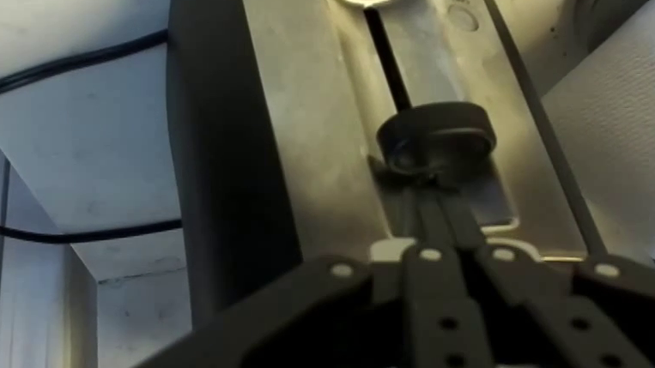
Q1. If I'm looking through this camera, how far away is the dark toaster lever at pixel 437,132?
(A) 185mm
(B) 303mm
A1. A

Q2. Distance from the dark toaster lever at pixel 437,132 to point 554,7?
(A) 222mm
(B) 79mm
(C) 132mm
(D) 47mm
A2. A

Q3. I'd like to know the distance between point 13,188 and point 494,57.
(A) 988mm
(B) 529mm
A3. B

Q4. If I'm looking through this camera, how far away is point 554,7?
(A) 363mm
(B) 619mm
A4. A

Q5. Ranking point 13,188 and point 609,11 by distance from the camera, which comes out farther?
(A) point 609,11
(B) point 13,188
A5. B

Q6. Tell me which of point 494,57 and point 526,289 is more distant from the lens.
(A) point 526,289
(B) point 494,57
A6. B

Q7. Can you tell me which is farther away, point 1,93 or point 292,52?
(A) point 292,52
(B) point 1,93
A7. B

